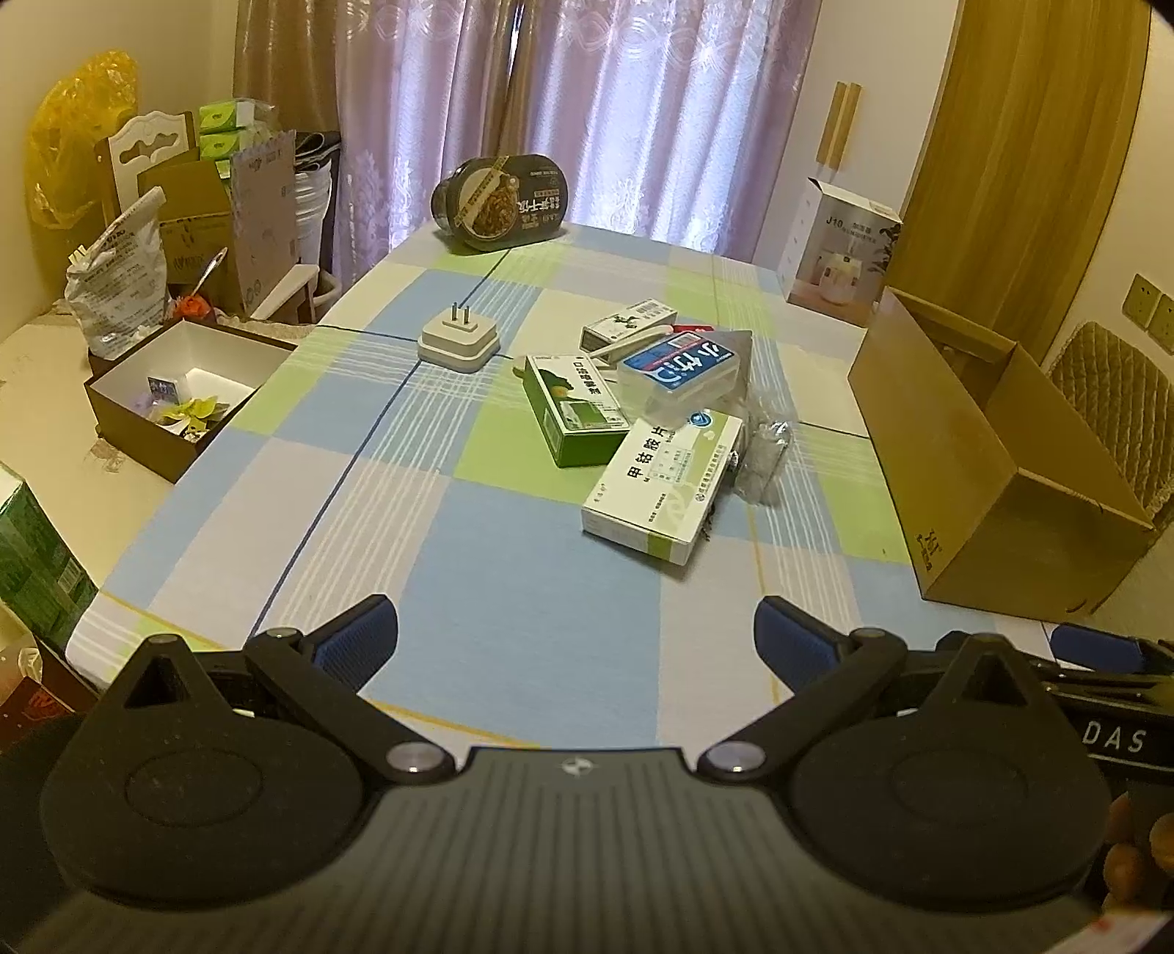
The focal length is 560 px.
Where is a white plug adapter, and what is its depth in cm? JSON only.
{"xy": [459, 342], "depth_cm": 45.2}
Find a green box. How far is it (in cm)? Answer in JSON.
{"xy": [573, 412], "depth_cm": 39.9}
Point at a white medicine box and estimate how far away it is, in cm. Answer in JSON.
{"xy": [661, 489], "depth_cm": 34.6}
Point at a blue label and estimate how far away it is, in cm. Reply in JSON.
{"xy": [679, 371], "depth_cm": 37.4}
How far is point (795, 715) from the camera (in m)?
0.071
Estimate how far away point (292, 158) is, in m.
0.992
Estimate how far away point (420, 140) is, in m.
1.256
